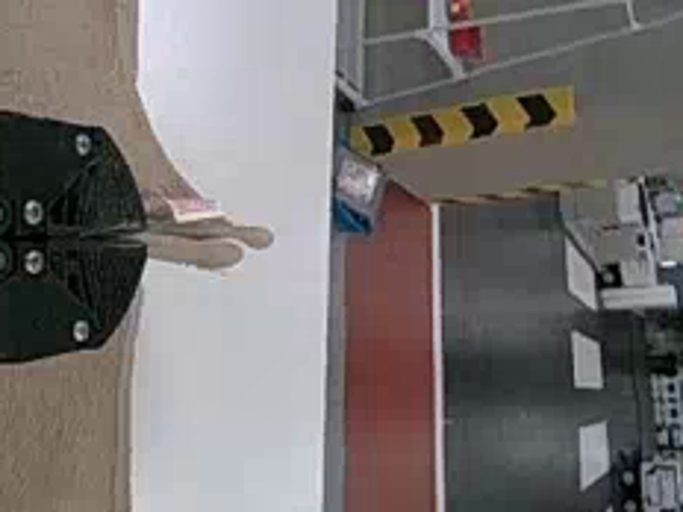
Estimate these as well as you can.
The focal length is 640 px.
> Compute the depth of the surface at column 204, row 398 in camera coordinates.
0.38 m from the camera.
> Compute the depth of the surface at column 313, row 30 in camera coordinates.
It's about 0.53 m away.
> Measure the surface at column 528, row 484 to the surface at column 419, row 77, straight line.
They're about 3.14 m apart.
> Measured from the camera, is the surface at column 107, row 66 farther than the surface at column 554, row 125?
no
